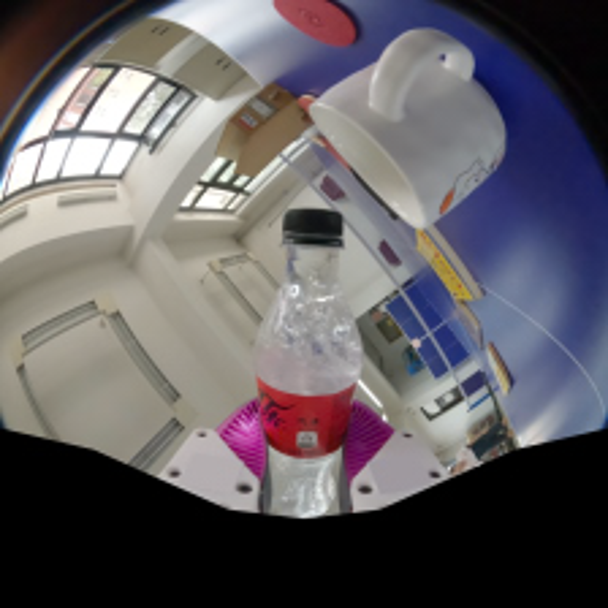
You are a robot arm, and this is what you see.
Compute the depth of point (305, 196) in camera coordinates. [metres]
5.93 m
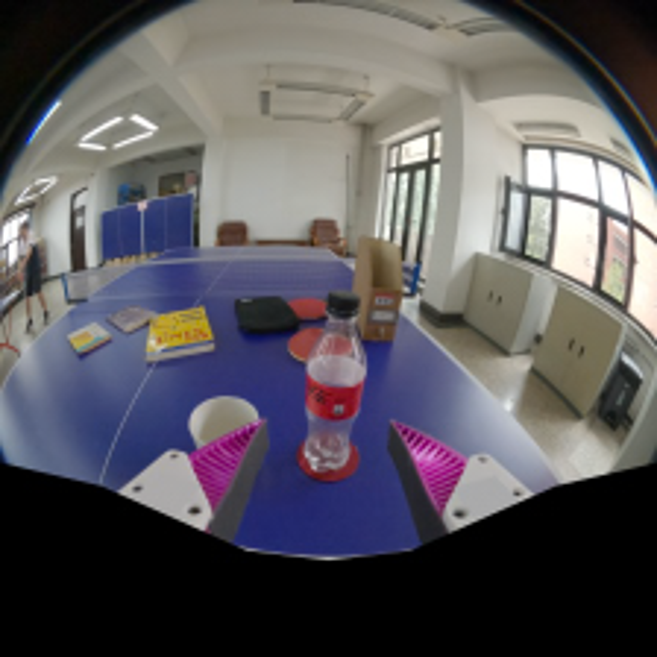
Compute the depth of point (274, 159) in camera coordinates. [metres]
5.05 m
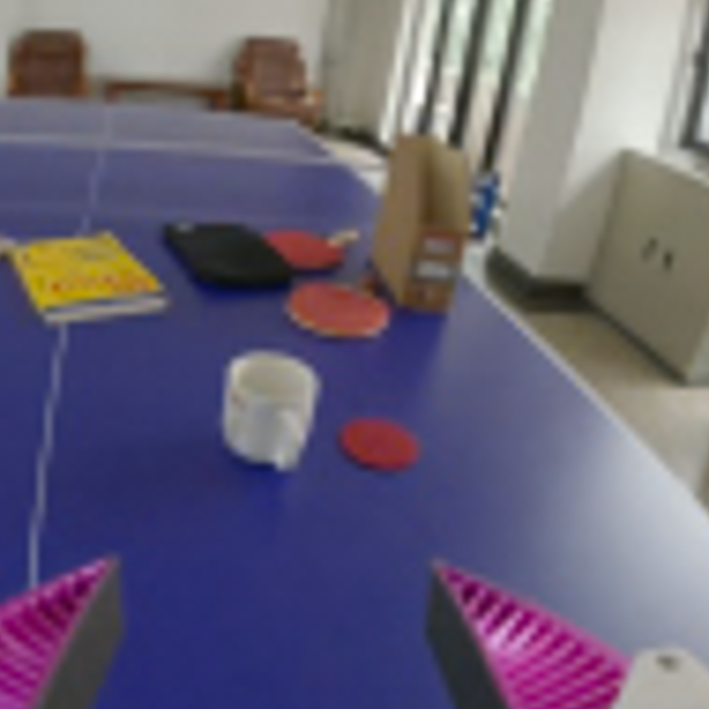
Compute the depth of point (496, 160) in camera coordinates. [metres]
4.77 m
